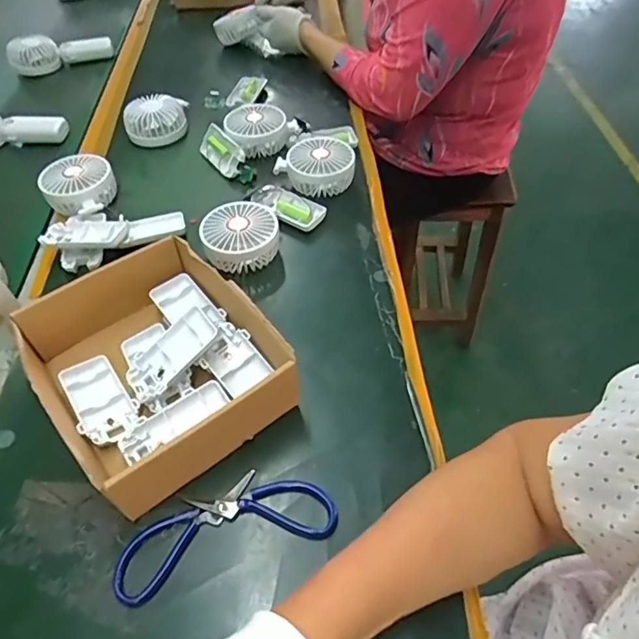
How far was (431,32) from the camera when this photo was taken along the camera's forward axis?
26.15 inches

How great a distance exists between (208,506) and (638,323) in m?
1.387

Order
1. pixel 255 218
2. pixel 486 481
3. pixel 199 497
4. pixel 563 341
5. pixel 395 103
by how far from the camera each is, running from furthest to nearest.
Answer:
pixel 563 341 > pixel 395 103 > pixel 255 218 > pixel 199 497 > pixel 486 481

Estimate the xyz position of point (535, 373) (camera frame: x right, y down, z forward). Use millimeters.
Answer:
(566, 142, 1324)

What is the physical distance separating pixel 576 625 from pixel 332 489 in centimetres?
20.6

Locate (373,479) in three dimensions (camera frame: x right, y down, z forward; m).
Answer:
(0.046, 0.135, 0.427)

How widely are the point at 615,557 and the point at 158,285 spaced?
457mm

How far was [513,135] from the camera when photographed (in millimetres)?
888

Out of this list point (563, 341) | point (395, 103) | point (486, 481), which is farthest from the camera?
point (563, 341)

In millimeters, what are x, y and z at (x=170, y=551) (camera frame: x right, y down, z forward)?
(-115, 180, 391)

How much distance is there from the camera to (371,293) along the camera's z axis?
0.558 metres

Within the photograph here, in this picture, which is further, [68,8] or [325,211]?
[68,8]

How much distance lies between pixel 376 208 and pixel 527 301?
86.8 centimetres

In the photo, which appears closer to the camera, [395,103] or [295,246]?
[295,246]

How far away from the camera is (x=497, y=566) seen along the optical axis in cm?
35.4

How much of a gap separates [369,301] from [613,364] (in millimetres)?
1024

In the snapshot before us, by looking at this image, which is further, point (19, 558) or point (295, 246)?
point (295, 246)

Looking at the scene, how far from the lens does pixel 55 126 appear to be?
0.767 meters

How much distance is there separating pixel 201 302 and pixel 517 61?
1.997ft

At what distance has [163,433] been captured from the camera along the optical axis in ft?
1.435

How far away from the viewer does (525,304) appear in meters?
1.355

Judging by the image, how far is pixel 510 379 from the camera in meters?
1.349

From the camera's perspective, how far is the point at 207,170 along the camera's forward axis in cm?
70.4
